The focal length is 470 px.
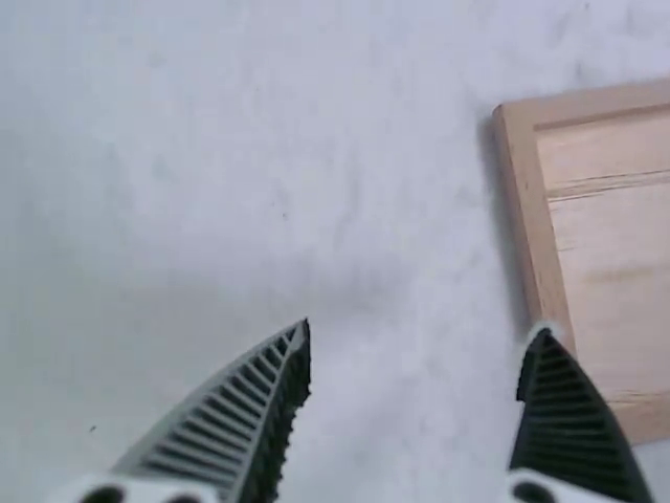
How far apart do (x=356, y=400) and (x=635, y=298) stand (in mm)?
96

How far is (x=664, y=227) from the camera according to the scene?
156mm

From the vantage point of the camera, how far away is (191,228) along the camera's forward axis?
0.501 feet

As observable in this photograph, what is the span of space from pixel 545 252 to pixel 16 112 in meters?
0.173

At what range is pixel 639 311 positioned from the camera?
15.5 cm

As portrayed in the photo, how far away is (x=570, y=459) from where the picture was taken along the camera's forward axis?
8.1 cm

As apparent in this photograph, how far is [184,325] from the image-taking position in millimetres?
151

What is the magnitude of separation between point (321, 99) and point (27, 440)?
143 millimetres

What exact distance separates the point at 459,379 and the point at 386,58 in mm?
108

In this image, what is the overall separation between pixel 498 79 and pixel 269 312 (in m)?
0.108

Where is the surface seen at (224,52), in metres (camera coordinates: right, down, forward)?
(-0.032, -0.063, 0.156)

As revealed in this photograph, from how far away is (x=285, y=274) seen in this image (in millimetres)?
153

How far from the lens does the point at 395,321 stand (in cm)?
15.5

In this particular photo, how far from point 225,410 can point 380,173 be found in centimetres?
9.3

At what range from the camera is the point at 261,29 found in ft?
0.513

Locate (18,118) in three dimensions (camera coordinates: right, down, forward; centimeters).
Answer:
(-9.7, -4.0, 15.2)

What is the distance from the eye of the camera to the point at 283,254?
6.05 inches

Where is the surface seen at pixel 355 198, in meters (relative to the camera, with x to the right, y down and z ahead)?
(0.010, -0.015, 0.155)
